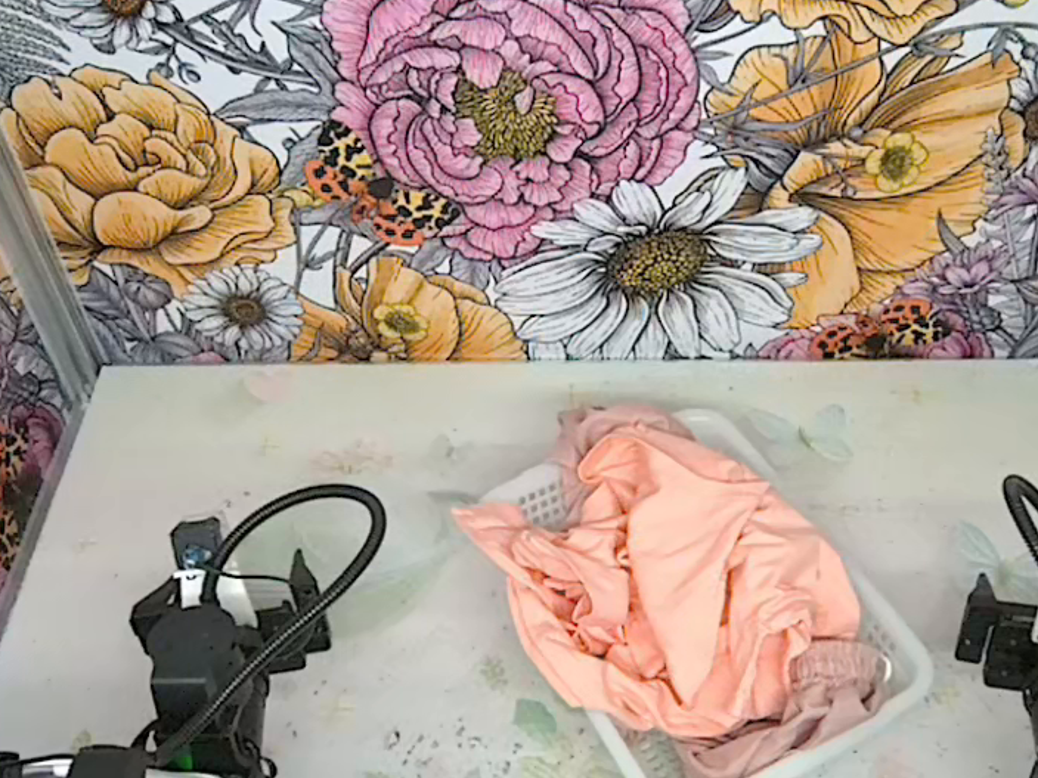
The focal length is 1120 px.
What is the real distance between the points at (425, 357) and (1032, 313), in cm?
67.6
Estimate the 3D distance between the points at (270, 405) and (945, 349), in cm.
76.1
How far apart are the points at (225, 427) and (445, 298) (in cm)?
27.1
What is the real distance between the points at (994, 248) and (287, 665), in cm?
81.7
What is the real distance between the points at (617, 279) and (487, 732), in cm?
49.8
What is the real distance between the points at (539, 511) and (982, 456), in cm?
48.1
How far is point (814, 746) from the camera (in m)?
0.834
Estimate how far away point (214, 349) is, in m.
1.265
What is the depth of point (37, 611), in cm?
105.4
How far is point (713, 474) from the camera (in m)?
0.950
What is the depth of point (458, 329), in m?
1.245
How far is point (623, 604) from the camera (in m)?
0.906
